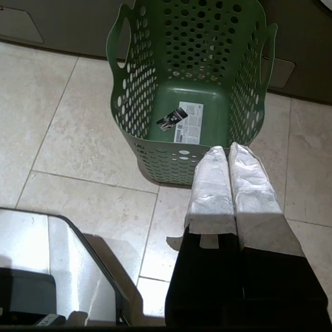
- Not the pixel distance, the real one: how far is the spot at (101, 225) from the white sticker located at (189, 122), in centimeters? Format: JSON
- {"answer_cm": 37.6}
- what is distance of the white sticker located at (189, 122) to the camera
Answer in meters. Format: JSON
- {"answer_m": 0.877}
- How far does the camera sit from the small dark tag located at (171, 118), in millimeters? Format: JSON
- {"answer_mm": 880}
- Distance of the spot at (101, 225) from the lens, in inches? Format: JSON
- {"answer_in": 30.4}
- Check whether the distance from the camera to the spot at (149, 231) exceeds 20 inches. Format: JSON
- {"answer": true}
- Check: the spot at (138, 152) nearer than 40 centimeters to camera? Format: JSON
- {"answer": false}
